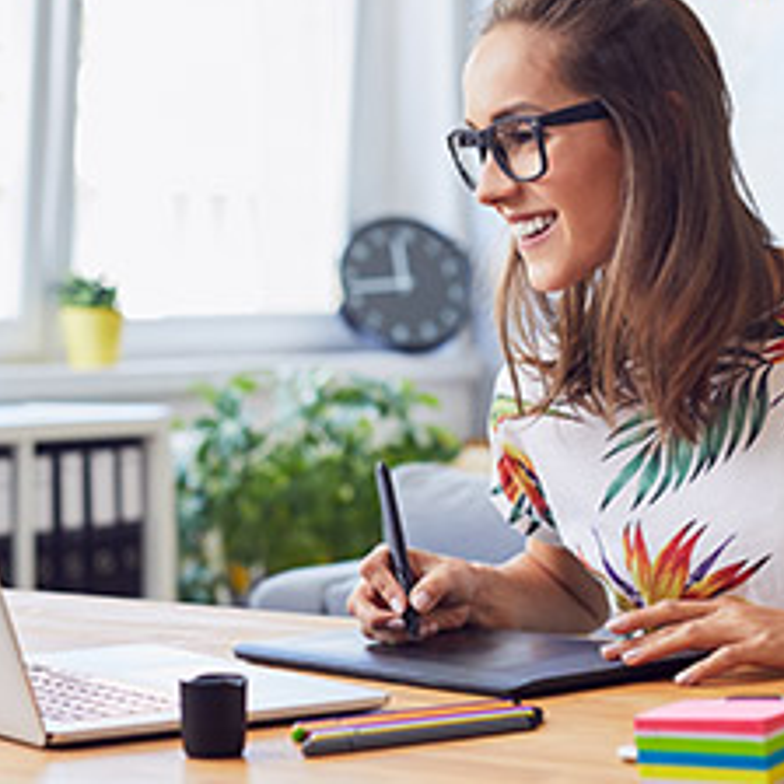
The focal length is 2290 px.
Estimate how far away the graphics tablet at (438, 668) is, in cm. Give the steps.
Opposite edges: (233, 650), (681, 670)
Real size ≈ 32.0 cm
Apparent size = √((681 - 233)² + (670 - 650)²) = 448 px
Depth = focal length · real size / apparent size = 2290 · 32.0 / 448 = 163.6 cm
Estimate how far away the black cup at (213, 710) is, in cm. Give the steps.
Opposite edges: (212, 671), (212, 760)
Real size ≈ 5.1 cm
Apparent size = 760 - 671 = 89 px
Depth = focal length · real size / apparent size = 2290 · 5.1 / 89 = 131.2 cm
